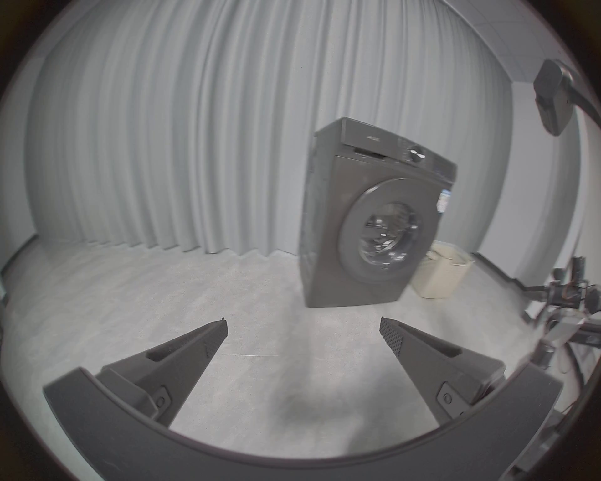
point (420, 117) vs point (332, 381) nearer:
point (332, 381)
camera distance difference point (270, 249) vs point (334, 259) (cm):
52.0
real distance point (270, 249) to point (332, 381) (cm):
89.8
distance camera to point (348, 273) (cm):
70.7
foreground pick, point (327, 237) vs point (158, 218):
point (327, 237)
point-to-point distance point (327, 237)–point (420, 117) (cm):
115.6
